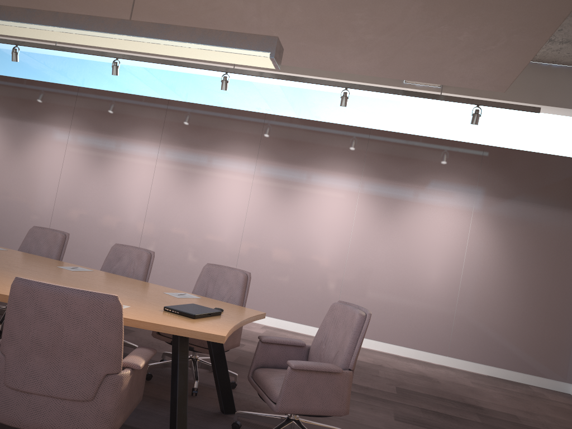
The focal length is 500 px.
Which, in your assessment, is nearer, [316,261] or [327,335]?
[327,335]

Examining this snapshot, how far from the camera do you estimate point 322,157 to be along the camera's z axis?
23.4ft

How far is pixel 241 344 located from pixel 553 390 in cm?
408

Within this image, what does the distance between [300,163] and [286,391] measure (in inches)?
185

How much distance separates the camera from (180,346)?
282cm

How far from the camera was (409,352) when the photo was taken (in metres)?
6.75

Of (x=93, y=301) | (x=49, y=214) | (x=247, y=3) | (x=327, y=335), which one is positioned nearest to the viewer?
(x=93, y=301)

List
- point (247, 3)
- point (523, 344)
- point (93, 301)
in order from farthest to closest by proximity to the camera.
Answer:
1. point (523, 344)
2. point (247, 3)
3. point (93, 301)

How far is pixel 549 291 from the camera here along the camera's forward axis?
21.3 feet

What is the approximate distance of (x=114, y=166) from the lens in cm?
770

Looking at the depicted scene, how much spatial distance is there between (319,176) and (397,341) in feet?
8.28

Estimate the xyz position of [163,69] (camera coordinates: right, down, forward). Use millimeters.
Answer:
(-1980, -2351, 8034)

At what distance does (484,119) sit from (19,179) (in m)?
7.22

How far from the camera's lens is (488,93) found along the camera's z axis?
681 centimetres

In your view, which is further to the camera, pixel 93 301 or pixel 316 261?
pixel 316 261

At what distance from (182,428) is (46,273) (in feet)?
5.14

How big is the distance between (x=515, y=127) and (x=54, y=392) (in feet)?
22.3

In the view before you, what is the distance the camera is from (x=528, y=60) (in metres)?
4.04

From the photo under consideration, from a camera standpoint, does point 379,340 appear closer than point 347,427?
No

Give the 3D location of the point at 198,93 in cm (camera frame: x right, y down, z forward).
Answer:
(-139, -193, 790)

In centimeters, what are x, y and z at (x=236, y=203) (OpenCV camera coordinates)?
(-73, -16, 732)

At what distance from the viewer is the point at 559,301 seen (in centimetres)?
646

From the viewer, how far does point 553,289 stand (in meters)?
6.48
